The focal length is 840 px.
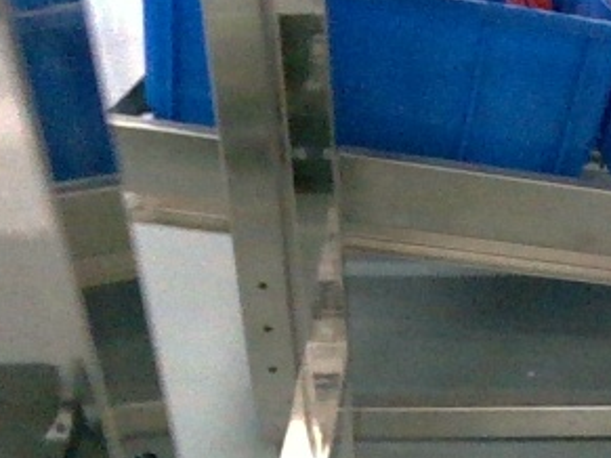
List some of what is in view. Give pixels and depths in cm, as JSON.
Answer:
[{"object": "steel rack", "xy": [282, 190], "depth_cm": 76.1}]

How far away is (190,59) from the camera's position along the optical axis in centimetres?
83.4

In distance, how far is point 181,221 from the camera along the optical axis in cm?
87.6

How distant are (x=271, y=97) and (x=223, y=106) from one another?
42mm

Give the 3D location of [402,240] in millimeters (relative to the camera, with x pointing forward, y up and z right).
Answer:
(858, -13, 99)

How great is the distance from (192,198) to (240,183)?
10.5cm

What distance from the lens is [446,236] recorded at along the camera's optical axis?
2.779 feet

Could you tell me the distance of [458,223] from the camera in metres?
0.838

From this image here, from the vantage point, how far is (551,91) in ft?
2.659

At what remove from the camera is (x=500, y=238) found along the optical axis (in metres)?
0.841

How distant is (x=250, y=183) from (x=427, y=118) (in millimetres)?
197

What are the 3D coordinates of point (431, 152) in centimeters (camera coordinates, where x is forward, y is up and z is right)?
(85.7, 7.7, 12.8)

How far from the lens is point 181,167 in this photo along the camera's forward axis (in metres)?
0.831

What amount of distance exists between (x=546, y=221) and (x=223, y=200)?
321 millimetres

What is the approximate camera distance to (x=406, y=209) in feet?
2.743
